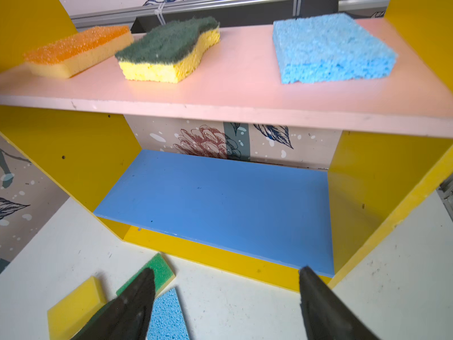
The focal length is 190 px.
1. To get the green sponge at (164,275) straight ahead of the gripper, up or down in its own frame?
down
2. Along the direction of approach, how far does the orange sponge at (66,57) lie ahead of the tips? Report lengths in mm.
179 mm
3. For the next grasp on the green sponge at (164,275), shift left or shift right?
left
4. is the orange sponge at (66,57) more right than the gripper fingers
no
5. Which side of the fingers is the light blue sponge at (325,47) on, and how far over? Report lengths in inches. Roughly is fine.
right 3 in
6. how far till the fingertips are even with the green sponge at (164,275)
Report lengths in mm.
227 mm
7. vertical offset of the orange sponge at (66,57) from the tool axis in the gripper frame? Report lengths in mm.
up 94 mm
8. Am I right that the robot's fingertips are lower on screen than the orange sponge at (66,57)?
yes
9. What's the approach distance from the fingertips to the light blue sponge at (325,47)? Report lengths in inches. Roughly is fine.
4 in
